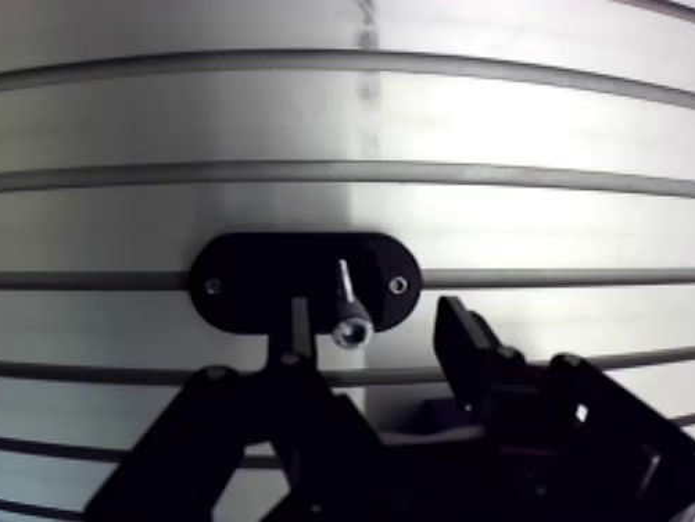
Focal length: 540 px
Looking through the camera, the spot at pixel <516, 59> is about 23.1 centimetres away.
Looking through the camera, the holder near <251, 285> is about 23.0 centimetres away.
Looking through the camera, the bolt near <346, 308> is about 19.9 centimetres away.
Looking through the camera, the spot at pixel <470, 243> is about 24.9 centimetres away.
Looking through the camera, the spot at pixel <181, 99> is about 21.9 centimetres away.
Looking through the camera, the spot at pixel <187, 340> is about 24.4 centimetres away.
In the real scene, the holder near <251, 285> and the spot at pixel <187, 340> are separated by 4.6 centimetres, point to point.
